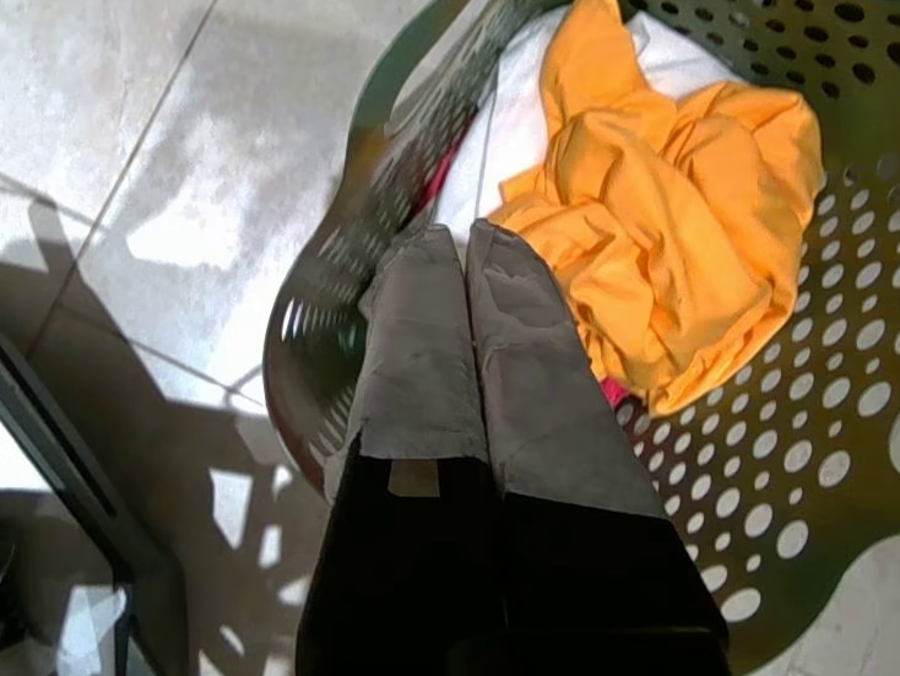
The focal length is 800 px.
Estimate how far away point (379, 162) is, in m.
0.34
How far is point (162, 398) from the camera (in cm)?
61.5
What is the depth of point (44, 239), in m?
0.62
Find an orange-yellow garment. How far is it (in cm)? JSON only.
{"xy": [663, 205], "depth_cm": 44.4}
